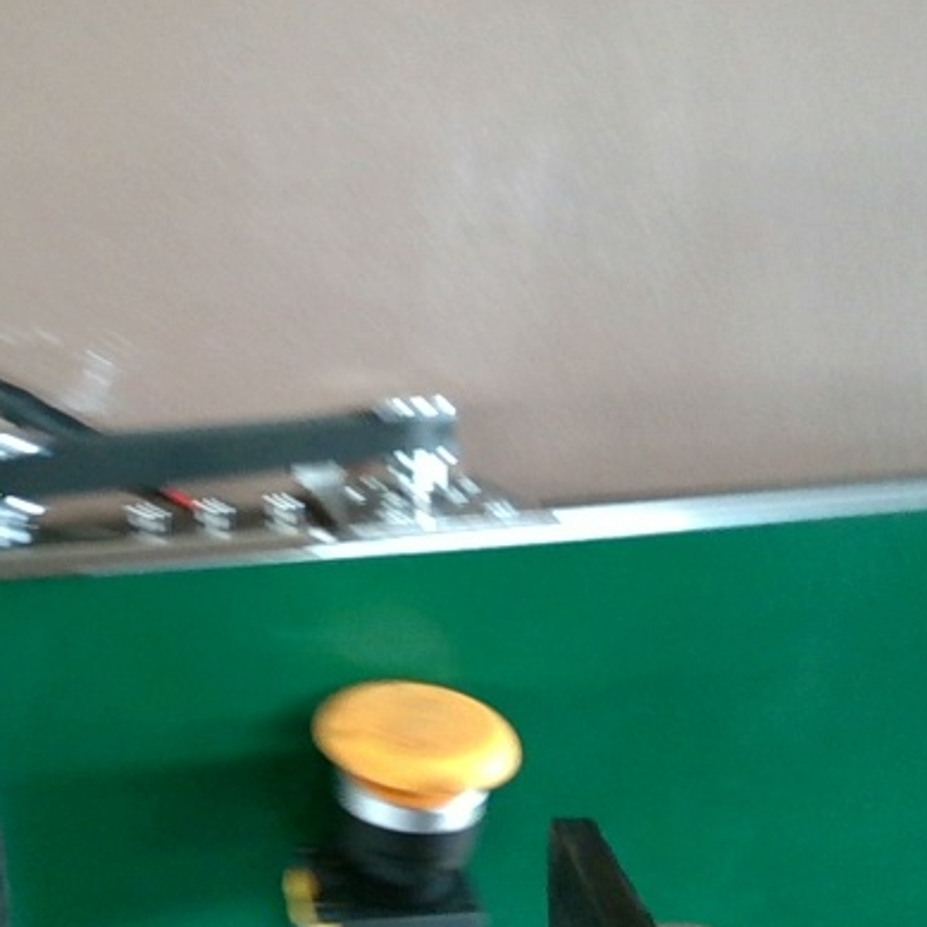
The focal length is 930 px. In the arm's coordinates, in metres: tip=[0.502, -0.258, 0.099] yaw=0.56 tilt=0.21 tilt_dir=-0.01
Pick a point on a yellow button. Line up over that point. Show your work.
Yellow button: at (418, 744)
Spot straight below the gripper: (260, 746)
Offset right in the picture ≈ 0.031 m
Offset up in the picture ≈ 0.005 m
Picture right, in the arm's axes = (cos(yaw), sin(yaw)) = (cos(0.56), sin(0.56)) = (0.847, 0.531)
Picture up, in the arm's axes = (-sin(yaw), cos(yaw)) = (-0.531, 0.847)
Move = offset right × picture right + offset up × picture up = 0.031 × (0.847, 0.531) + 0.005 × (-0.531, 0.847) = (0.024, 0.021) m
New position = tip + move = (0.502, -0.258) + (0.024, 0.021) = (0.526, -0.237) m
Distance to move = √(0.024² + 0.021²) = 0.032 m
Lined up before the move (within 0.02 m)? 0.032 ≥ 0.02, so no
